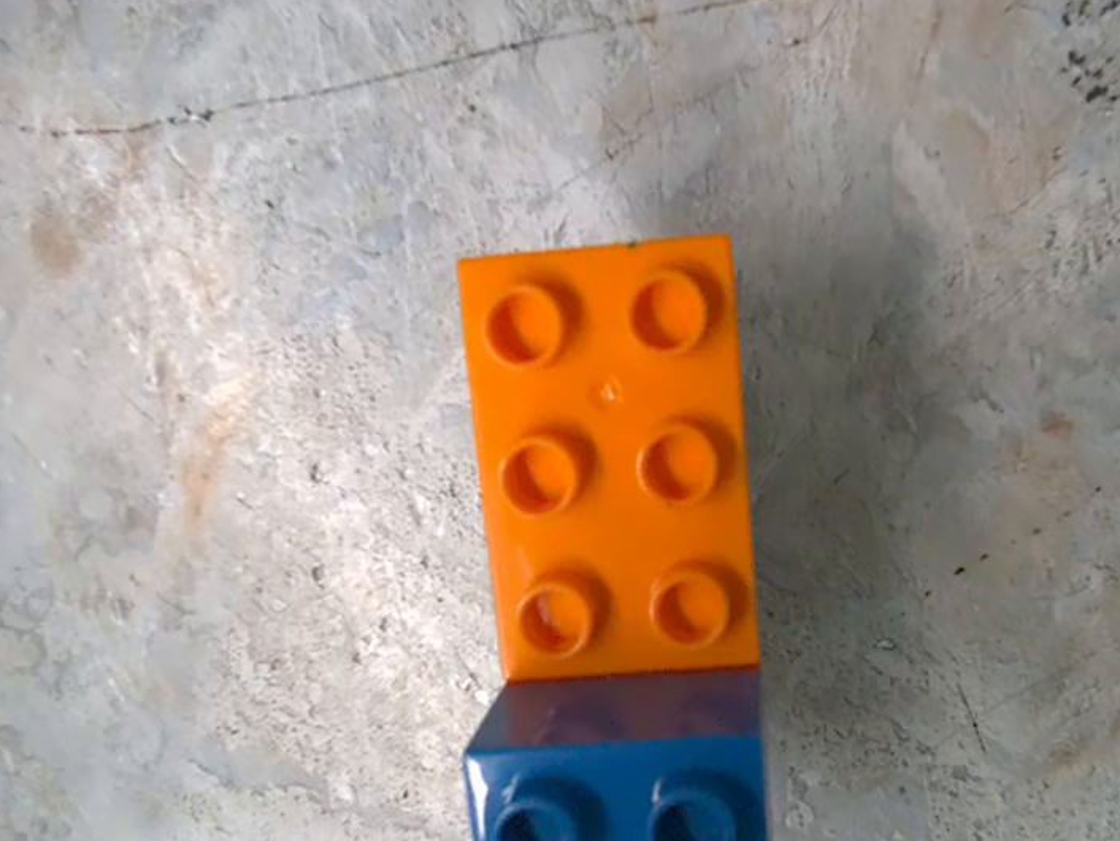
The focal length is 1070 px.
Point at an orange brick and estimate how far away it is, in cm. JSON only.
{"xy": [609, 329], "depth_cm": 12.2}
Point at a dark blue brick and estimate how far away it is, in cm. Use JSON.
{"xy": [621, 805], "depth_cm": 11.1}
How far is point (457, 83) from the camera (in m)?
0.176
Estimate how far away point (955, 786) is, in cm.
19.1
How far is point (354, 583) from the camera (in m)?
0.191
